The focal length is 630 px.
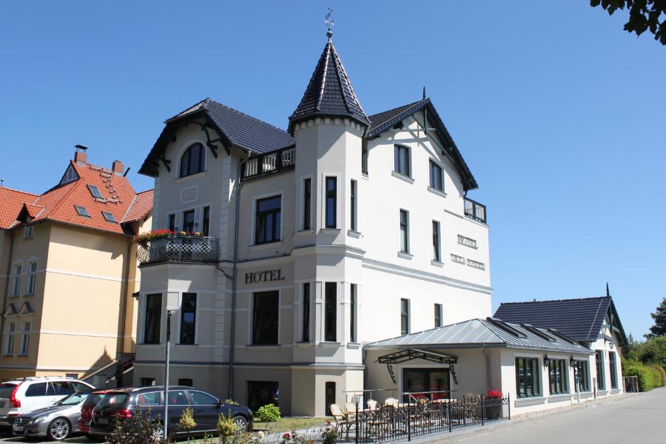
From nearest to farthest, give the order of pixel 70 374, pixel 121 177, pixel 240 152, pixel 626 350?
pixel 240 152 < pixel 70 374 < pixel 121 177 < pixel 626 350

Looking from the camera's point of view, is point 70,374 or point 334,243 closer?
point 334,243

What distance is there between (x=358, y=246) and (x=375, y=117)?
828 cm

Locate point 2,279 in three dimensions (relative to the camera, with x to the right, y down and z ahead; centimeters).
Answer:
(-1779, 308, 3416)

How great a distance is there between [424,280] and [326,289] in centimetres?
665

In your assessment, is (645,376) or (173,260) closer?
(173,260)

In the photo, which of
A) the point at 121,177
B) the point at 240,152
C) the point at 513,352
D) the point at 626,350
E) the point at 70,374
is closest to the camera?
the point at 513,352

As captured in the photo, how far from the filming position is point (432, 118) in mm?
28953

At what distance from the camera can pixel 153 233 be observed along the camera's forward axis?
82.6 feet

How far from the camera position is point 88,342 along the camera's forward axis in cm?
3159

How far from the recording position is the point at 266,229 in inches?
976

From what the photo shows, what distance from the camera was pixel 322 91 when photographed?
2320 cm

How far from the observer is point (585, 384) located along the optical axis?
29625mm

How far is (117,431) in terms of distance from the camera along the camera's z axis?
9.59 m

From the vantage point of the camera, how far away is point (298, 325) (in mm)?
21953

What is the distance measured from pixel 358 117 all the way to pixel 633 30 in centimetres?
1680

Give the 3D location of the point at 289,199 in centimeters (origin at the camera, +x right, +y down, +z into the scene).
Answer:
(-167, -86, 2405)

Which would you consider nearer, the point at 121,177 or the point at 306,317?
the point at 306,317

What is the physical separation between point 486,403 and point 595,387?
558 inches

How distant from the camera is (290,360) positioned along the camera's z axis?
2264 cm

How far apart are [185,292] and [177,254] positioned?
5.08 feet

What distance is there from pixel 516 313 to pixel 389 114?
16.2 metres

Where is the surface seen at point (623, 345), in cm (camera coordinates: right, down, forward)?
(1757, 748, 3834)
